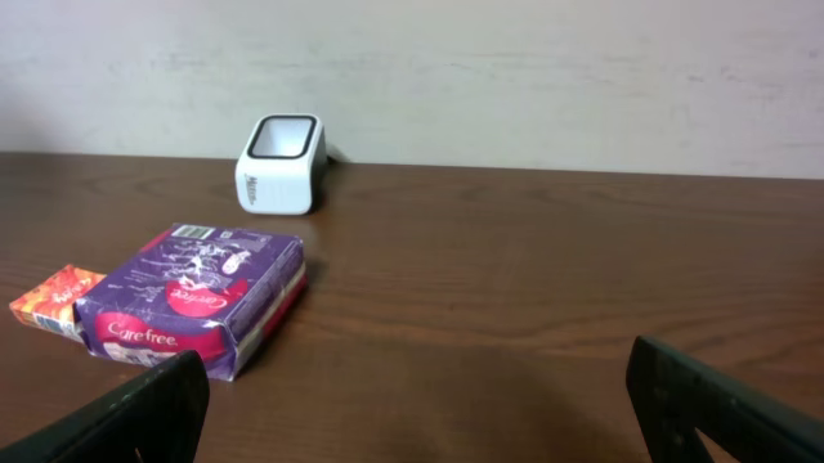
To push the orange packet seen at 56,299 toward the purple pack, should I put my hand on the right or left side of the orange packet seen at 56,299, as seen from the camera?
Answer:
Left.
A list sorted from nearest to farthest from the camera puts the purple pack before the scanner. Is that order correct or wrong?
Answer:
Correct.
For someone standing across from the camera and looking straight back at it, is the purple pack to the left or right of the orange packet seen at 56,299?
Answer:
Left.
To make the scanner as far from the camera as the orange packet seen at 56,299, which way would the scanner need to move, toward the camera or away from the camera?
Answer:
Toward the camera.
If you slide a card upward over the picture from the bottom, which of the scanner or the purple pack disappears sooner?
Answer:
The purple pack.
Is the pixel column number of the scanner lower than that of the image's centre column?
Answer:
Yes.
